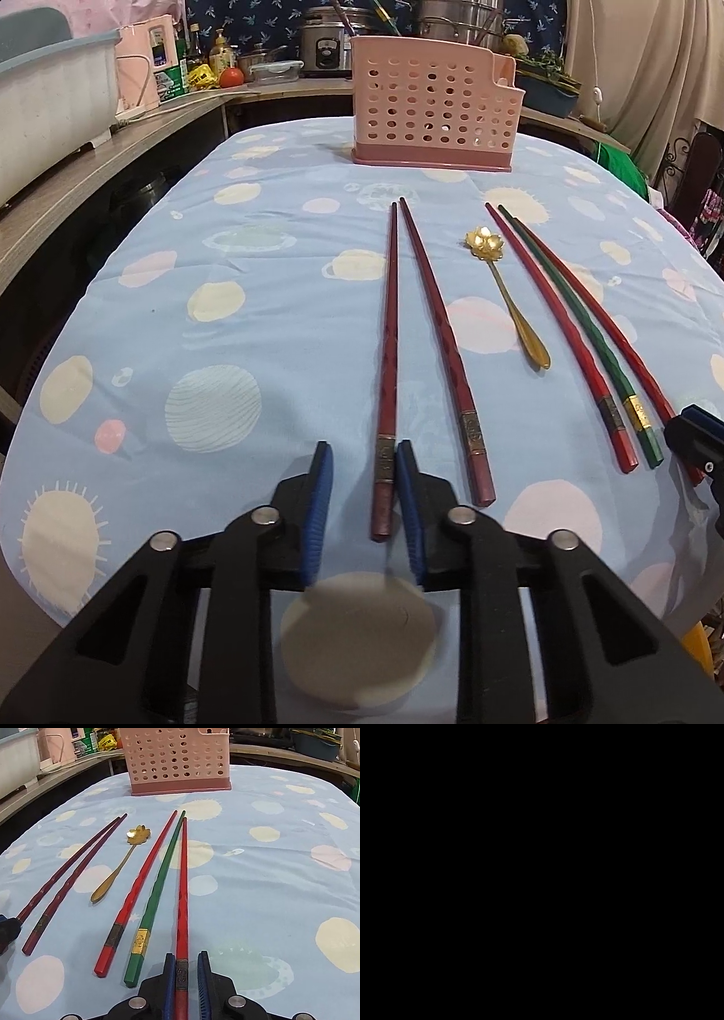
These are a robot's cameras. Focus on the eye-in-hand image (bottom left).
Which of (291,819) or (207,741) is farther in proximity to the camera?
(207,741)

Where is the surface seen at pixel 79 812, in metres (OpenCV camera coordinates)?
(-0.192, -0.124, 0.378)

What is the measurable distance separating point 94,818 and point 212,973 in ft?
1.040

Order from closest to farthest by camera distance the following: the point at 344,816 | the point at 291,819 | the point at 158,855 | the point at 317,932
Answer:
the point at 317,932, the point at 158,855, the point at 291,819, the point at 344,816

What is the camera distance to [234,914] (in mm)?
149

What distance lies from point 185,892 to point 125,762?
96.0cm

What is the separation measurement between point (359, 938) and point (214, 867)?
13.6 centimetres

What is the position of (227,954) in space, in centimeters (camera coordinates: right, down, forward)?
(2.9, 4.9, 12.4)

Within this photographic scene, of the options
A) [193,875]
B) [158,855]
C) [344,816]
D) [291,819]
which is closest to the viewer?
[193,875]

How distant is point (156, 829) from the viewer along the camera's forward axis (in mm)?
264

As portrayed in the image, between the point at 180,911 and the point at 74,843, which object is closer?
the point at 180,911

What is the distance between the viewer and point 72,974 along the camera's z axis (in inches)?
4.83

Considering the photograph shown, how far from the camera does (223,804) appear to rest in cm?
30.3

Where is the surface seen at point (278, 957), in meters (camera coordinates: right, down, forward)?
(0.061, 0.050, 0.118)

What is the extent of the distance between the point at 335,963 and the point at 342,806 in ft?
1.142

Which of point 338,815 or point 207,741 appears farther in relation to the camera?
point 207,741

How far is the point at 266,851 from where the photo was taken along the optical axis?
205 millimetres

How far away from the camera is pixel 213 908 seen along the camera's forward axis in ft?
0.510

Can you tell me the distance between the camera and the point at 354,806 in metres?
0.321

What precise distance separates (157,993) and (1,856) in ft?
1.309

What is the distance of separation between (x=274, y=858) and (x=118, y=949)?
158 millimetres

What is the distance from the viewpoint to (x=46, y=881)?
0.213 m

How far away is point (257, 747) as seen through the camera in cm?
75.8
